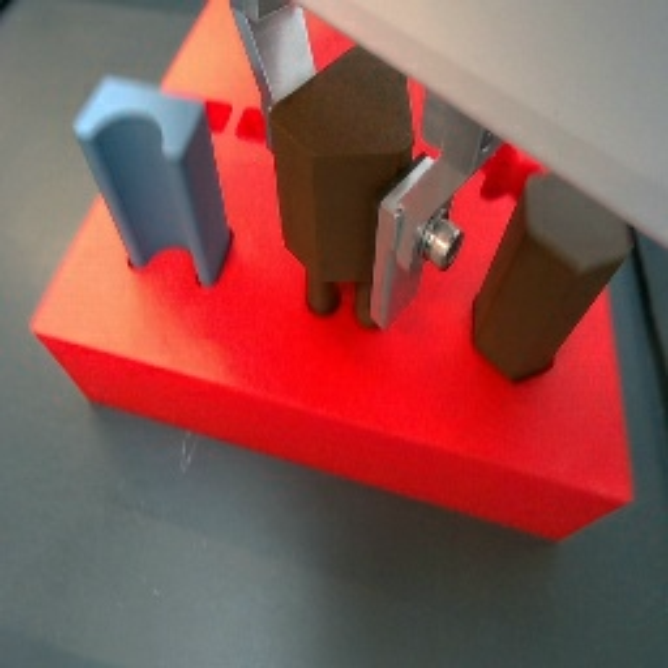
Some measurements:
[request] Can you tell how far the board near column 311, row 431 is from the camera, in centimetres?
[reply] 16.2 cm
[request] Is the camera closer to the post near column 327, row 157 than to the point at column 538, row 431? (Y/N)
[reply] Y
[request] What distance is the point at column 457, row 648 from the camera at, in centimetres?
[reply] 16.2 cm
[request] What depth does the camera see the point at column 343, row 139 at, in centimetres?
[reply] 11.9 cm
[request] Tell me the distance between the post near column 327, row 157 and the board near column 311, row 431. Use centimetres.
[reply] 8.1 cm
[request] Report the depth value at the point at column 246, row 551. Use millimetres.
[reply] 175 mm
